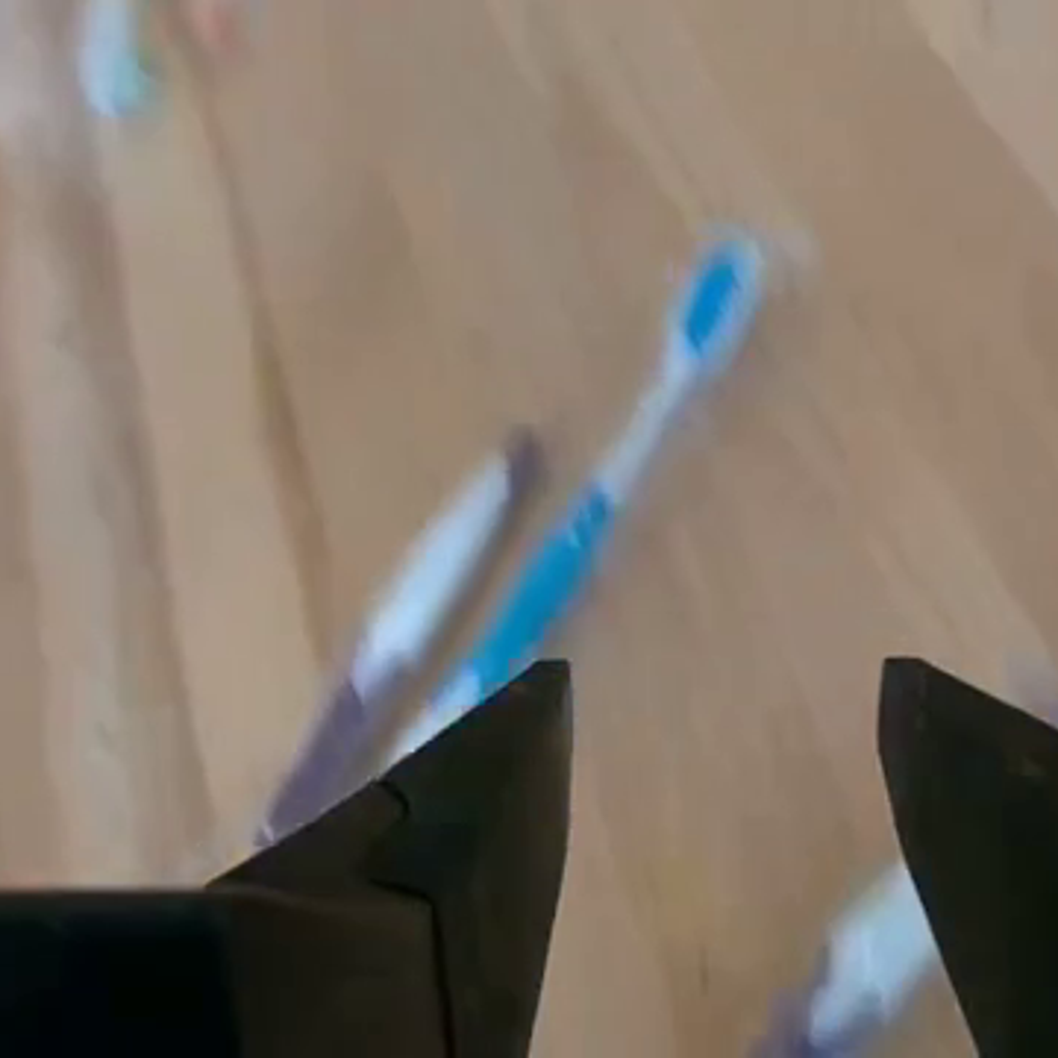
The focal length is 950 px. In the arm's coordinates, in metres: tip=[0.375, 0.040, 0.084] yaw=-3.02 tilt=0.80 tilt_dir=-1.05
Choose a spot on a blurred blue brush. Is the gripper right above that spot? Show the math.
Blurred blue brush: pixel (612, 504)
Going straight down, the gripper lands at: (847, 771)
Gap right in the image ≈ -0.046 m
Gap up in the image ≈ 0.060 m
Image right, in the arm's axes = (cos(yaw), sin(yaw)) = (cos(-3.02), sin(-3.02)) = (-0.993, -0.121)
Image up, in the arm's axes = (-sin(yaw), cos(yaw)) = (0.121, -0.993)
Move = gap right · image right + gap up · image up = -0.046 · (-0.993, -0.121) + 0.060 · (0.121, -0.993) = (0.053, -0.054) m
New position = tip + move = (0.375, 0.040) + (0.053, -0.054) = (0.428, -0.014) m
Distance to move = √(0.053² + (-0.054)²) = 0.076 m
Lined up (within 0.02 m)? 0.076 ≥ 0.02, so no
